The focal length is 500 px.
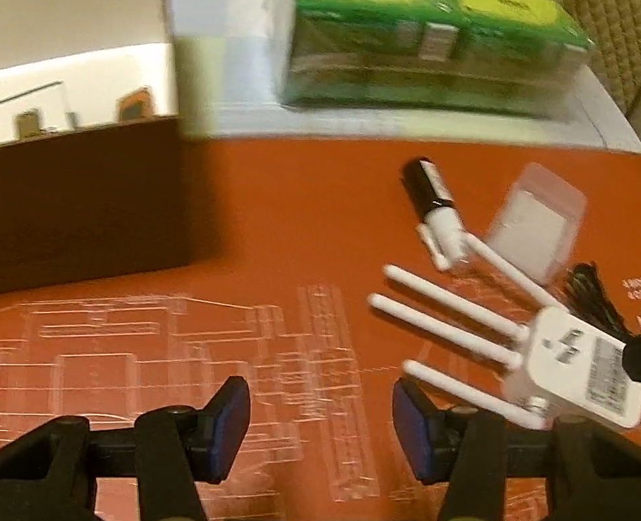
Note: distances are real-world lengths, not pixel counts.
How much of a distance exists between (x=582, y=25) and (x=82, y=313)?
889 millimetres

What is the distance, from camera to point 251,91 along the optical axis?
395 mm

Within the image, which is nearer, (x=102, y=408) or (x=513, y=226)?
(x=102, y=408)

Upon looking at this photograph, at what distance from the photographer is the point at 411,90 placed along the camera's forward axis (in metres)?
0.389

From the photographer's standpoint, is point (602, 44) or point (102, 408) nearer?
point (102, 408)

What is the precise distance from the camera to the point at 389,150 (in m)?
0.382

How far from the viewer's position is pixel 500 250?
33.9 cm

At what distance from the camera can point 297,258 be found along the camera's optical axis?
12.33 inches

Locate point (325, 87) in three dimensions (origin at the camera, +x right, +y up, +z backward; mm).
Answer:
(4, 135, -373)

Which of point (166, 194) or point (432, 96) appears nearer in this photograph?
point (166, 194)

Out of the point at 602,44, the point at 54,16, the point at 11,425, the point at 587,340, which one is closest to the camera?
the point at 11,425

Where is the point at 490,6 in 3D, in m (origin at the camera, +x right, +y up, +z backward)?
(0.142, 0.213, -0.360)

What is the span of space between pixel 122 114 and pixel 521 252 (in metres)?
0.311

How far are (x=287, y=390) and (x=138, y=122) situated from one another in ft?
0.516

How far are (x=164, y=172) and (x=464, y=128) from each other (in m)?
0.279

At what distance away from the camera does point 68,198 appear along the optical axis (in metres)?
0.218

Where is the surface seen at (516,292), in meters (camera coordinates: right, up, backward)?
(0.135, -0.021, -0.322)

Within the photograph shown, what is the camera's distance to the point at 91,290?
278 millimetres

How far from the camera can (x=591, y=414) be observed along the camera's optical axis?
24.4cm

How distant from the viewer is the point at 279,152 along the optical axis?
1.192 ft

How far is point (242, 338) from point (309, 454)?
7.6cm

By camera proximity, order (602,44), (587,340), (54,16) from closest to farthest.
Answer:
(587,340) → (54,16) → (602,44)

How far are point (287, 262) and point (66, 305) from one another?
140mm
